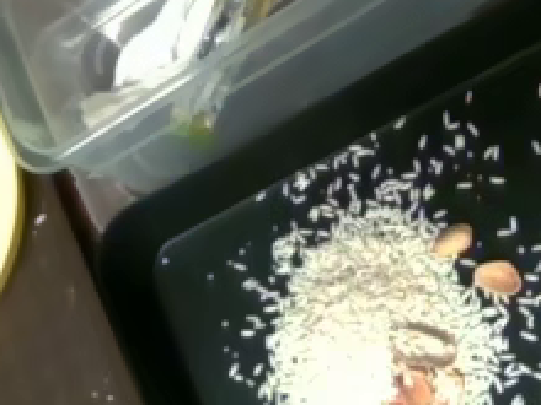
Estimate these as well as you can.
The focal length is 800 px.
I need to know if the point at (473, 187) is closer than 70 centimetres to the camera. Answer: Yes
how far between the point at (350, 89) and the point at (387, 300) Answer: About 9.6 centimetres
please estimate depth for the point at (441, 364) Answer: About 34.6 centimetres
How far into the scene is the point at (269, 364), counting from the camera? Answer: About 37.1 centimetres
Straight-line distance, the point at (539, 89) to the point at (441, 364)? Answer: About 13.0 centimetres
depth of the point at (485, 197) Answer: About 35.6 centimetres
